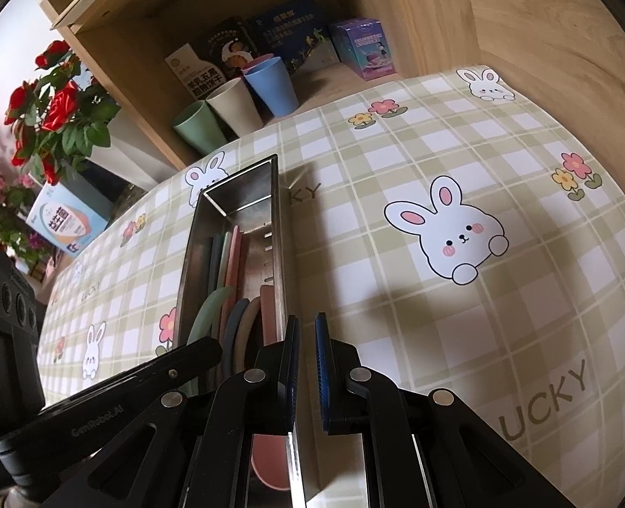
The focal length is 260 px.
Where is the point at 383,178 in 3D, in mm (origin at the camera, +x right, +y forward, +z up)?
(66, 230, 69)

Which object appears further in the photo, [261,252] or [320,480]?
[261,252]

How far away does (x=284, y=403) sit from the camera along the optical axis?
2.79 inches

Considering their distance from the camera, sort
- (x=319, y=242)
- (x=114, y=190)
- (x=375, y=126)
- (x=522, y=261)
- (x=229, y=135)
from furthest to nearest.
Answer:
(x=114, y=190) → (x=229, y=135) → (x=375, y=126) → (x=319, y=242) → (x=522, y=261)

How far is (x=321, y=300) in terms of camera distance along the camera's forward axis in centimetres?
18.8

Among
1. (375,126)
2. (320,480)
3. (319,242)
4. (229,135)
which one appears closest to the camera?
(320,480)

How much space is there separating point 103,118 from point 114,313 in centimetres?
28.2

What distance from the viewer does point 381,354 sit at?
5.99 inches

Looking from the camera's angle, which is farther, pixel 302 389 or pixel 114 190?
pixel 114 190

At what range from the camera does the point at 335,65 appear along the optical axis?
512 millimetres

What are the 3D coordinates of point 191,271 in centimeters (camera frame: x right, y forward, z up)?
(-10.3, 20.8, -1.4)

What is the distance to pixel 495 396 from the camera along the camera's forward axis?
0.359 feet

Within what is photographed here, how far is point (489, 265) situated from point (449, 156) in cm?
12.0

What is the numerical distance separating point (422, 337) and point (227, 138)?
0.457 meters

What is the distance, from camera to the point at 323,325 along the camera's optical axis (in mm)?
108

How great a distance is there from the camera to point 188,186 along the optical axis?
1.189 feet

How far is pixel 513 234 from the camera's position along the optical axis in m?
0.155

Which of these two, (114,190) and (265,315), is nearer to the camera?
(265,315)

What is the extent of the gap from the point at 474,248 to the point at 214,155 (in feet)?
1.207

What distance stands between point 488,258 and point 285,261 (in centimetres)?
14.4

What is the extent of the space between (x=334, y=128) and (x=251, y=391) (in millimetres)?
313

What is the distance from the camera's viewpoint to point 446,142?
22.7 centimetres

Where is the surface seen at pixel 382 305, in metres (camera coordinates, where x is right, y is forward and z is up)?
(0.047, 0.169, -0.034)
